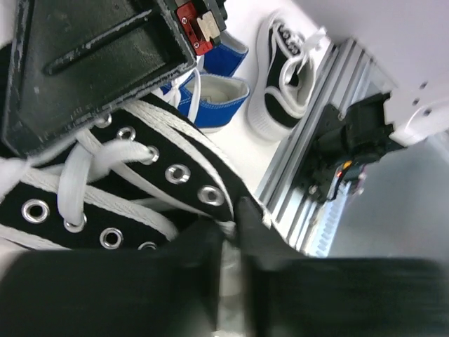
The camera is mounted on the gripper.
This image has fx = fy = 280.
Input: If a banner gradually covered the image from the bottom up, which of the blue shoe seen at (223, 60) or the white sole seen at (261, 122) would be hidden first?
[A] the blue shoe [B] the white sole
Output: [B] the white sole
Input: If the photo is rotated 90 degrees clockwise, which ends up farther left: the black-and-white sneaker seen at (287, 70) or the white sole?
[A] the white sole [B] the black-and-white sneaker
Output: [A] the white sole
